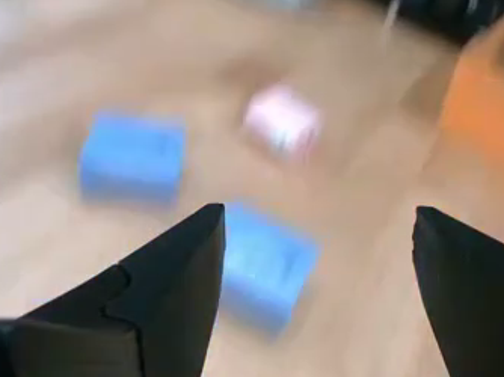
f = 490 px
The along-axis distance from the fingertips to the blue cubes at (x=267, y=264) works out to 0.114m.
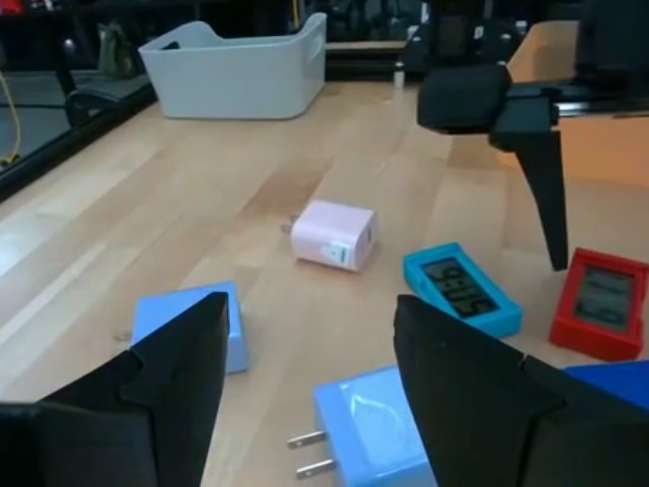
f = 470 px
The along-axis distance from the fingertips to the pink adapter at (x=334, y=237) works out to 0.171m.
